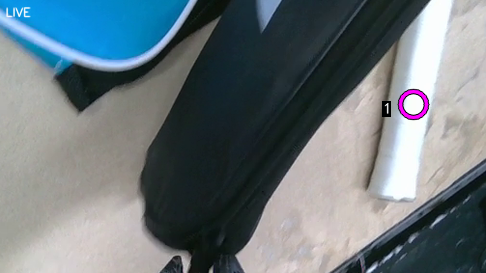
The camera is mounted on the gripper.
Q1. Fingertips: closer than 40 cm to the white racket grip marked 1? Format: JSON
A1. {"result": true}

